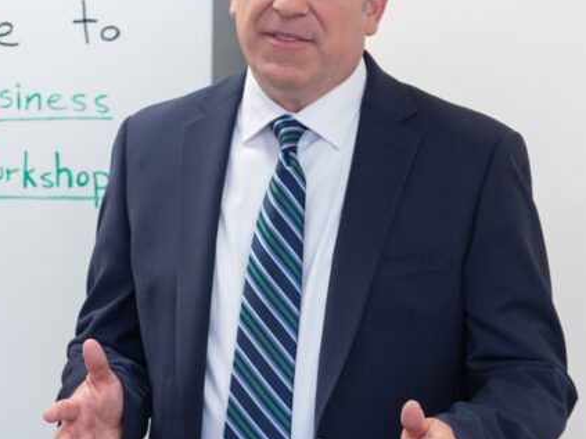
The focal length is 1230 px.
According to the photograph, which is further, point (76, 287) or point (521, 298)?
point (76, 287)

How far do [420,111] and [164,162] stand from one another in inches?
13.1

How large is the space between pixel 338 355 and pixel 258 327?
10 cm

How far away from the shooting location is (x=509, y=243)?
1453 mm

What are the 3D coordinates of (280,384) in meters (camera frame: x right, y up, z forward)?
(-0.02, -0.19, 1.44)

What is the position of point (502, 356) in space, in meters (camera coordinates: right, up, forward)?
(0.24, -0.16, 1.43)

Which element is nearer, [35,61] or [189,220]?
[189,220]

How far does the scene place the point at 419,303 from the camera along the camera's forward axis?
1.45 m

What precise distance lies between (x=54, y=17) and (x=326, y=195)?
73 cm

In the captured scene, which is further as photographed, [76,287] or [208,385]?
[76,287]

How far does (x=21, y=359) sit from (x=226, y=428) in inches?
28.9

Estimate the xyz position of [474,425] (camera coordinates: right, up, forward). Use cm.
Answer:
(19, -21, 131)

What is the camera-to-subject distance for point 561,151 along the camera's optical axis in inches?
78.8

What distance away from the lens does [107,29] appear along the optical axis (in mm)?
2038

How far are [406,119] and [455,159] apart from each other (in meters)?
0.08

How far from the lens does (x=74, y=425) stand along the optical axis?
139 centimetres

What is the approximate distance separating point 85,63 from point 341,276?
799mm

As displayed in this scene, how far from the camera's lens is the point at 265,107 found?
1.56m

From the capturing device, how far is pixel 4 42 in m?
2.00

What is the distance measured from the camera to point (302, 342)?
57.2 inches

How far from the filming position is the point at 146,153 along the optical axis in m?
1.61
